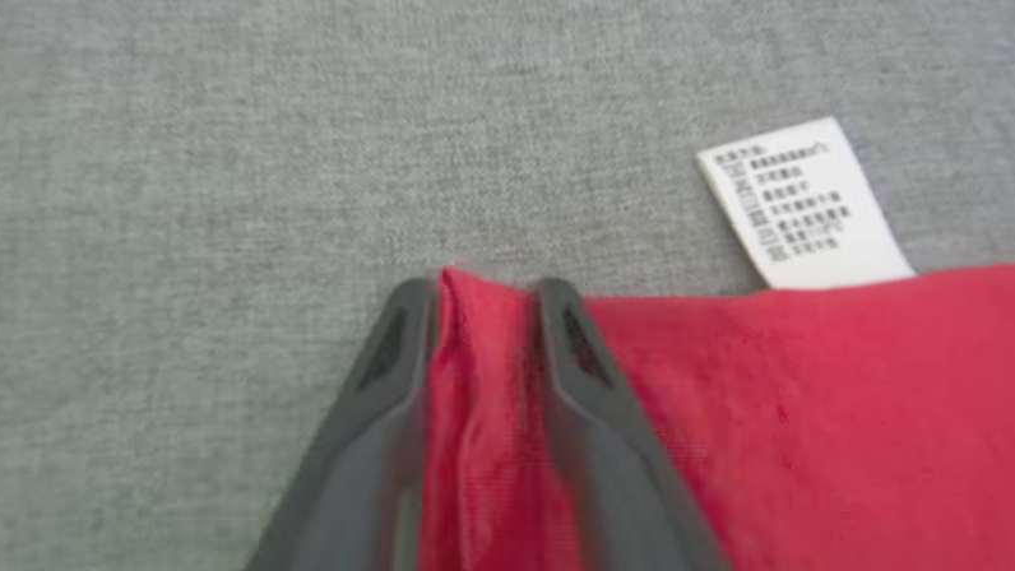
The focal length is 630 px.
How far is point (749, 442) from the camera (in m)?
0.090
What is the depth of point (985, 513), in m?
0.089
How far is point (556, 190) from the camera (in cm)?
10.1
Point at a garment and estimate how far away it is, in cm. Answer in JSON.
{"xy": [993, 451], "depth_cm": 9.2}
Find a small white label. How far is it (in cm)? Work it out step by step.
Location: (789, 184)
Edges: (764, 134), (840, 285)
Size in the image = √((840 - 764)² + (285 - 134)²) = 169 px
Physical size ≈ 2.8 cm
Distance from the camera = focal length · physical size / size in the image = 630 · 2.8 / 169 = 10.4 cm
